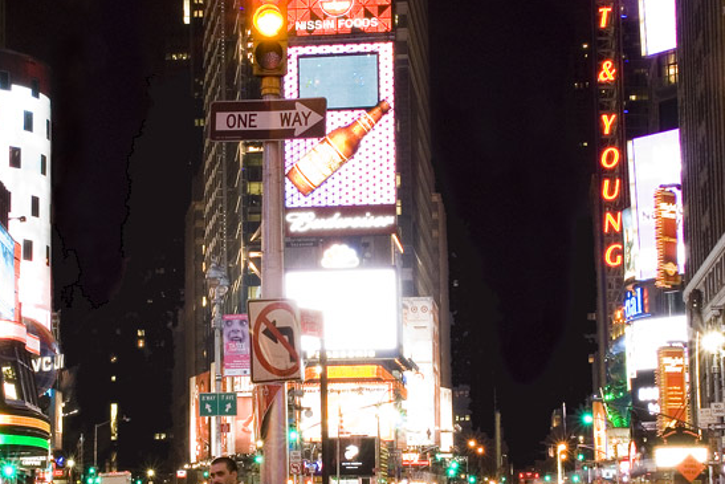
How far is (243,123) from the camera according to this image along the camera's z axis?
13.6m

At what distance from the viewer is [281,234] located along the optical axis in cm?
1346

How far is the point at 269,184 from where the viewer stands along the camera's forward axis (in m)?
13.5

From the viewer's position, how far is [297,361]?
42.9ft

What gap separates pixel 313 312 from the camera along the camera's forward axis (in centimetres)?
1630

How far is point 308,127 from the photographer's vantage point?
44.8 feet

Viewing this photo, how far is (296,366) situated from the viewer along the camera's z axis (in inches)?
511

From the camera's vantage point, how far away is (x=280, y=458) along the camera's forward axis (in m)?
13.0
